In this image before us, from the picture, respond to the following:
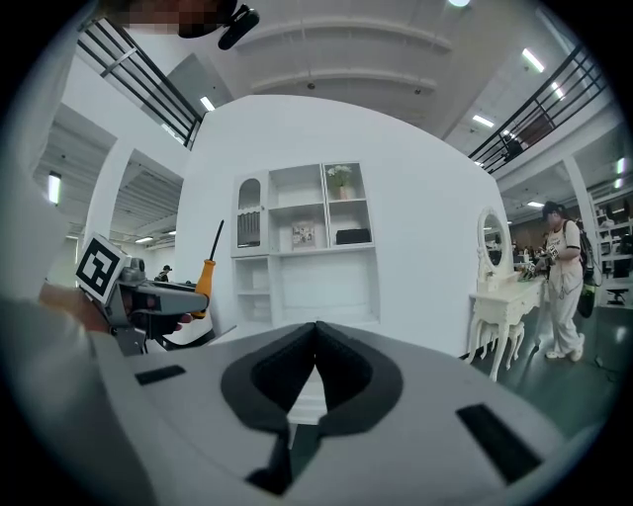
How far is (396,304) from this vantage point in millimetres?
1048

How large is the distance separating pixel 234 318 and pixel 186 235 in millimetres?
985

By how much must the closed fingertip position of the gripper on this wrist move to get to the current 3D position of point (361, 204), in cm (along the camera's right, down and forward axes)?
(31.9, -37.4, 88.6)

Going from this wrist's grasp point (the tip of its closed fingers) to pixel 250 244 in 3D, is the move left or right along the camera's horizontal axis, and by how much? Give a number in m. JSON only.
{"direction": "left", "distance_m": 0.437}

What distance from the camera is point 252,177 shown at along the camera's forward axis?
1002 mm

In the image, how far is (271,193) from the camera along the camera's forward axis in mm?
1052

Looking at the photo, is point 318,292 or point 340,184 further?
point 318,292

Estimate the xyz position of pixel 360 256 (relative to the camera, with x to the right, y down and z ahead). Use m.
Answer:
(0.340, 0.050, 1.130)

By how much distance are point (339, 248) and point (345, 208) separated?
329 millimetres

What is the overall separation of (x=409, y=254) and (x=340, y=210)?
25.75 inches

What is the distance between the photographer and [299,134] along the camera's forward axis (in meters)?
1.263

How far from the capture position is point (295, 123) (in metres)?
1.288

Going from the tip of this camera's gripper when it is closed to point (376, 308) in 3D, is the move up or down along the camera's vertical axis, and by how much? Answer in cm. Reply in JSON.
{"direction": "down", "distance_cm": 34.6}

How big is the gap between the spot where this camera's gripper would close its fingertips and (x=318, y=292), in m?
1.051

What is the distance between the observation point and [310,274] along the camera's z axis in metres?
1.140

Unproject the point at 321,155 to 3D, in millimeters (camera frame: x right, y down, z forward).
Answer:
(48, -853, 1217)

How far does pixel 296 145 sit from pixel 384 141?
86.1 cm

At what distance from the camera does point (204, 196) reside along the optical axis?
4.190ft

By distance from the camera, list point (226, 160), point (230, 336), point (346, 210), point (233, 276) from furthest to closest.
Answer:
point (226, 160) → point (346, 210) → point (233, 276) → point (230, 336)

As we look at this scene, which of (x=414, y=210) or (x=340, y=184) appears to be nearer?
(x=340, y=184)

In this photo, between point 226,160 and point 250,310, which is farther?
point 226,160

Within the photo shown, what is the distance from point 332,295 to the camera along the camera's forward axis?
111.3cm

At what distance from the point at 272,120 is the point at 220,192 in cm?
99.5

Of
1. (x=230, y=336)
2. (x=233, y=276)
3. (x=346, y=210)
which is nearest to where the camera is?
(x=230, y=336)

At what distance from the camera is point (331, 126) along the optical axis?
1256 mm

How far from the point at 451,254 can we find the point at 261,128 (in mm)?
2264

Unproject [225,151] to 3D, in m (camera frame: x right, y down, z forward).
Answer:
(-1.008, -1.084, 1.316)
